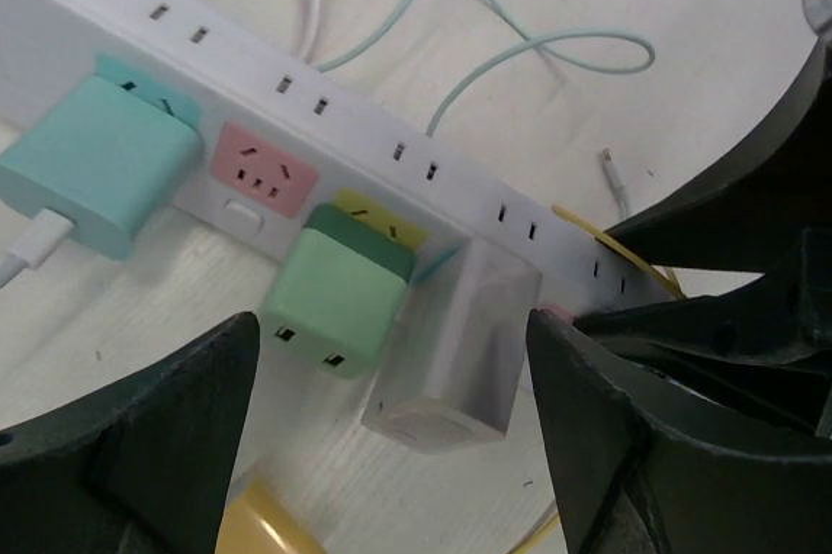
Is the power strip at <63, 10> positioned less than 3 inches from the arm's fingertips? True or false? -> false
